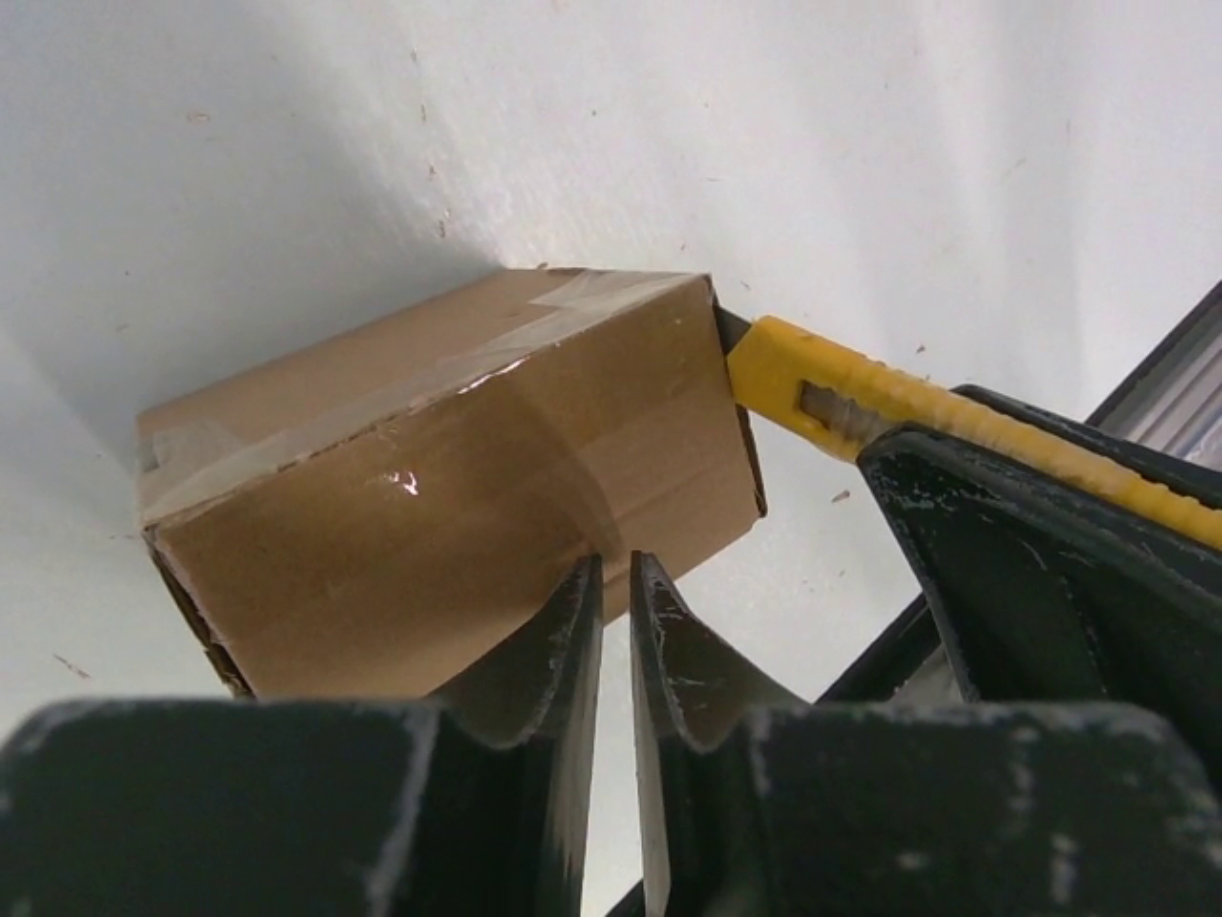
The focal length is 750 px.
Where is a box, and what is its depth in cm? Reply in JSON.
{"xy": [367, 505], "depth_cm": 12.4}
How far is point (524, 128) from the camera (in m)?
0.225
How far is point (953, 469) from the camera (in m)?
0.119
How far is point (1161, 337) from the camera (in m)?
0.480
